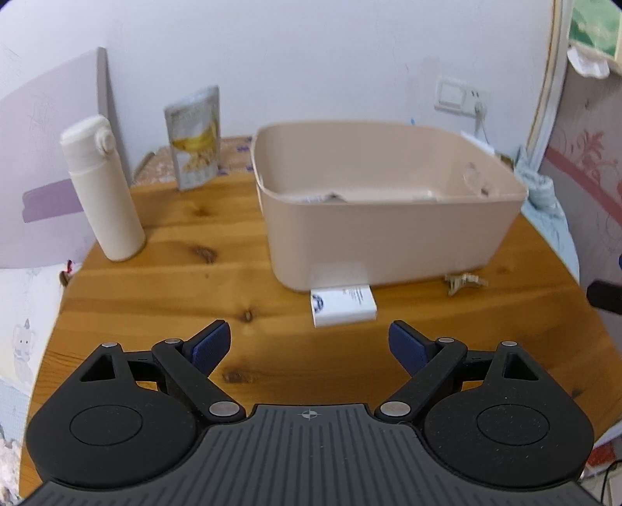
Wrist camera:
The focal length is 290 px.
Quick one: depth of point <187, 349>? 4.0 inches
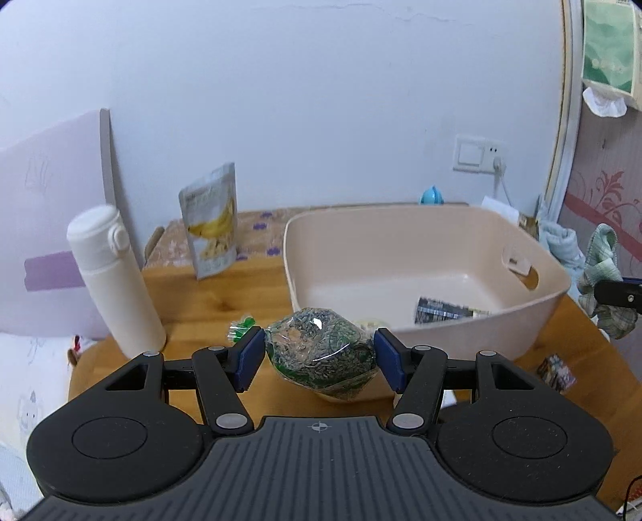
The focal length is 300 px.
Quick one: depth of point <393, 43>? 19.1 inches
